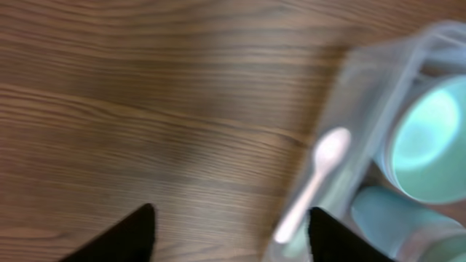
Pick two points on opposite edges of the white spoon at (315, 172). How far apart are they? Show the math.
True span ≈ 15.9 cm
Endpoints: (273, 239), (343, 128)
Span in pixels = √((343 − 273)² + (239 − 128)²) = 131 px
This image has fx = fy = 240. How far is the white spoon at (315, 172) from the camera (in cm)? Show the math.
Distance = focal length × true span ÷ span in pixels = 240 × 15.9 ÷ 131 = 29.1 cm
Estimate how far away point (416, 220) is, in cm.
21.4
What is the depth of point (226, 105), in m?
0.245
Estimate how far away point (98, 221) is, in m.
0.271
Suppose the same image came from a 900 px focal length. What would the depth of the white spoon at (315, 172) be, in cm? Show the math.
Distance = focal length × true span ÷ span in pixels = 900 × 15.9 ÷ 131 = 109.2 cm
